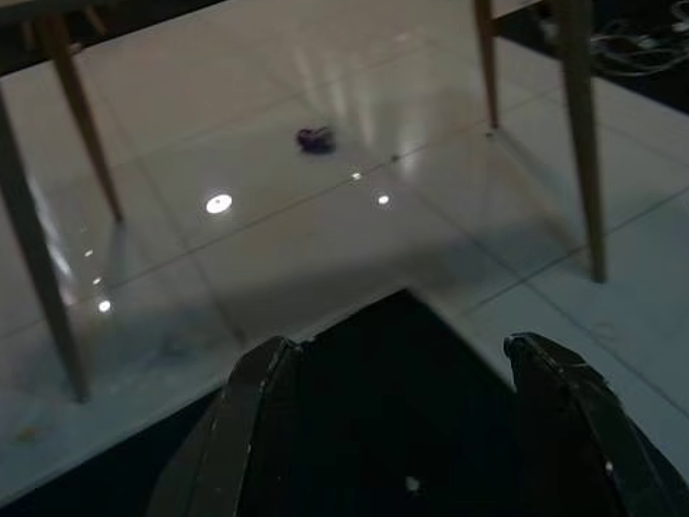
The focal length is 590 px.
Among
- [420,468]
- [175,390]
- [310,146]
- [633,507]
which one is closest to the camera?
[633,507]

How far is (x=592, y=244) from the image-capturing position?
1060 millimetres

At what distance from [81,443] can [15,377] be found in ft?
0.813

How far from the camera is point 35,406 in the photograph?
1.079 meters

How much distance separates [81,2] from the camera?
0.697 m

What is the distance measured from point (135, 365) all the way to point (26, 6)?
0.643 meters

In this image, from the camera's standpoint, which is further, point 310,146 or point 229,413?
point 310,146

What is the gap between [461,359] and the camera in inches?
39.94

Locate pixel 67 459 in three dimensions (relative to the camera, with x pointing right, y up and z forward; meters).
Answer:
(-0.461, -0.335, 0.984)

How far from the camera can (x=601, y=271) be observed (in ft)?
3.572

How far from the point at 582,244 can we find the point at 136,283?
36.90 inches

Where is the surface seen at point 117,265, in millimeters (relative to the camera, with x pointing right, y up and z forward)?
(-506, -17, 1337)

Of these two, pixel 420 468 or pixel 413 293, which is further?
pixel 413 293

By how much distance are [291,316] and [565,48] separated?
66.6cm

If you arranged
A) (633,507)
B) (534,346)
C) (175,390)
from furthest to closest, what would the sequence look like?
(175,390) > (534,346) > (633,507)

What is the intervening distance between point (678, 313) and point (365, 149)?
834 mm

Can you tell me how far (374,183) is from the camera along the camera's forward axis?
4.695ft

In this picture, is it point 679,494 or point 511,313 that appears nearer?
point 679,494

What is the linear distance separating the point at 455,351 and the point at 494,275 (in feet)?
0.673

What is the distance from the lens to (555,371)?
0.301 feet

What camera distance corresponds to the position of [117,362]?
1.123m

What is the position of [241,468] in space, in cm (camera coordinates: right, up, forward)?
(-1.3, -2.6, 7.3)

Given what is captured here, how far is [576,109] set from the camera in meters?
0.946
